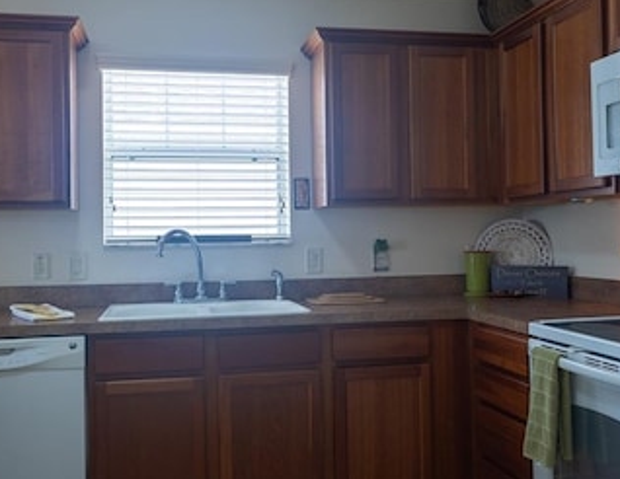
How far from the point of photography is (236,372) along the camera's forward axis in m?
2.17

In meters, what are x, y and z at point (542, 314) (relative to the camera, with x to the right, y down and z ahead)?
(0.88, 0.29, 2.30)

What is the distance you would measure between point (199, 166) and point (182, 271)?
22.0 inches

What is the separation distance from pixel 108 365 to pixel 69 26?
149 centimetres

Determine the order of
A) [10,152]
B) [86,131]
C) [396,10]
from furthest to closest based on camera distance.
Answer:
[396,10], [86,131], [10,152]

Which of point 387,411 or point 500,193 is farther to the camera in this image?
point 500,193

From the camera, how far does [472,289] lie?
2.99m

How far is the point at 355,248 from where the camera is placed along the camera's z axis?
2975mm

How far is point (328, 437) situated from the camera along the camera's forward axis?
2.30m

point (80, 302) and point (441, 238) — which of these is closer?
point (80, 302)

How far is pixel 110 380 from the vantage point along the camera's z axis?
6.62 feet

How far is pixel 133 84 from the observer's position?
262cm

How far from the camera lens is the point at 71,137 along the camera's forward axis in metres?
2.26

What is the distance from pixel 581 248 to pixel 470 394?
94 centimetres

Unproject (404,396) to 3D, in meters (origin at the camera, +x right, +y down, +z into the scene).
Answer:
(0.38, 0.66, 2.41)

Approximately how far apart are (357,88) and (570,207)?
121 centimetres

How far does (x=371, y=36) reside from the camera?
269 centimetres

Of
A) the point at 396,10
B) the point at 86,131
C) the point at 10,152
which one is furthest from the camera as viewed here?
the point at 396,10

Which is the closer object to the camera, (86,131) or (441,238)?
(86,131)

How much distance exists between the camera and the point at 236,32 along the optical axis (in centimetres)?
277

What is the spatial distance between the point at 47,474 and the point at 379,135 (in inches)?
81.9

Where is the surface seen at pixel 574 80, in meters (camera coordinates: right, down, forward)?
(1.06, -0.66, 2.43)

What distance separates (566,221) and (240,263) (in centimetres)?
164
